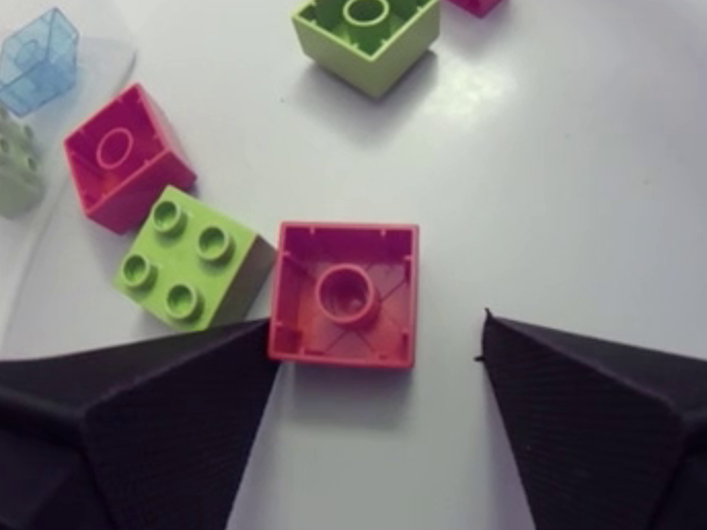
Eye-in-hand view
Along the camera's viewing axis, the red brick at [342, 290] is eleven centimetres out.
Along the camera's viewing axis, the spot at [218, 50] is fifteen centimetres out.
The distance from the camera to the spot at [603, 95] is thirteen centimetres.
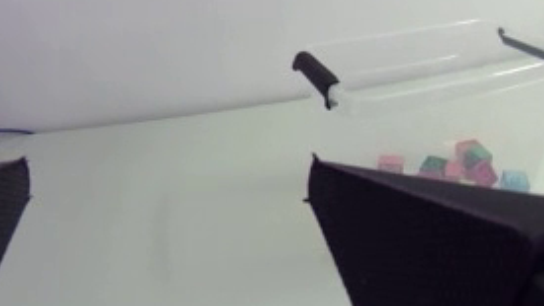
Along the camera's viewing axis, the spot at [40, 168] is sixty-four centimetres out.
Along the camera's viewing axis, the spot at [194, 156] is sixty-six centimetres out.
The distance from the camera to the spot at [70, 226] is fifty-one centimetres.
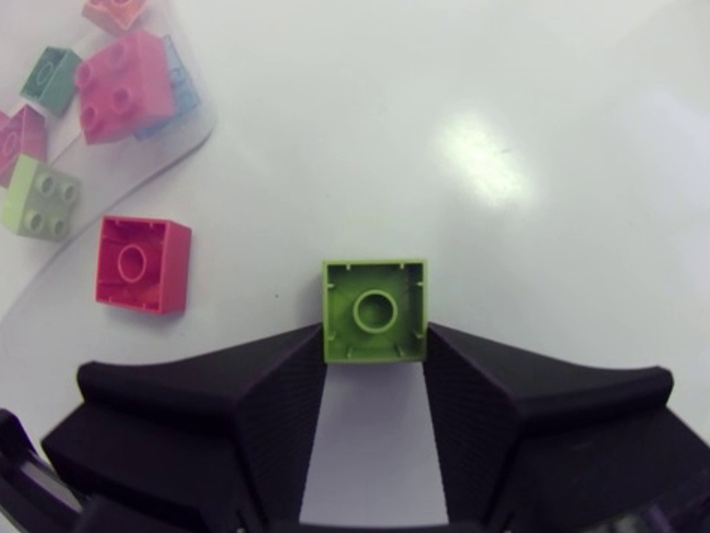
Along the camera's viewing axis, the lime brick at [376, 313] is ten centimetres out.
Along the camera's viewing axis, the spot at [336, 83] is thirteen centimetres out.
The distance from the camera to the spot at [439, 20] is thirteen centimetres.
